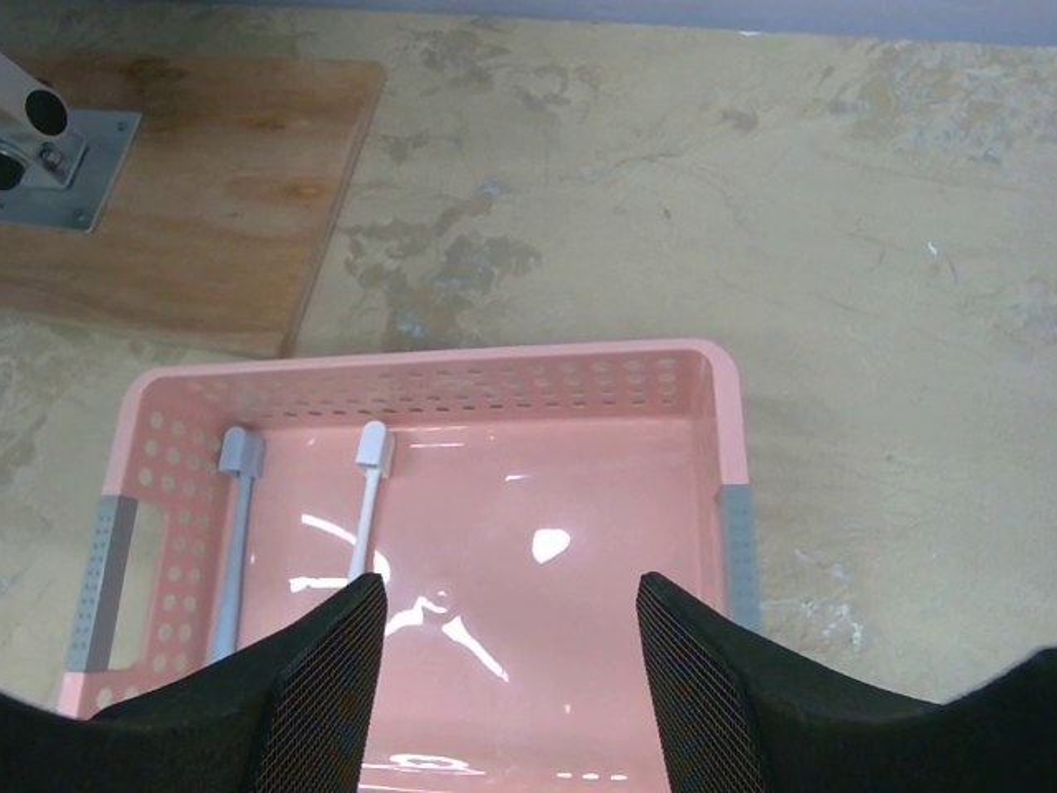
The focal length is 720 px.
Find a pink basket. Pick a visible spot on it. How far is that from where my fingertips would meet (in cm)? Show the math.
Where the fingertips would meet: at (511, 582), depth ≈ 14.6 cm
Pink basket: at (565, 486), depth ≈ 38.3 cm
Forward = object depth - fingertip depth = 38.3 - 14.6 = 23.7 cm
Right of the fingertips ≈ 2.5 cm
Down from the fingertips ≈ 0.7 cm
Distance = √(forward² + right² + down²) = √(23.7² + 2.5² + 0.7²) = 23.8 cm
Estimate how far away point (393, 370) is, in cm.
34.2
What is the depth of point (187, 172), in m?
0.49
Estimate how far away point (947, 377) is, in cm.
36.6
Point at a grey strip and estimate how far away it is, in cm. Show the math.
Pixel: (94, 623)
Edges: (85, 672), (122, 495)
Size in pixels = √((122 - 85)² + (672 - 495)²) = 181 px
Actual size ≈ 7.9 cm
Distance = focal length · actual size / size in pixels = 720 · 7.9 / 181 = 31.4 cm
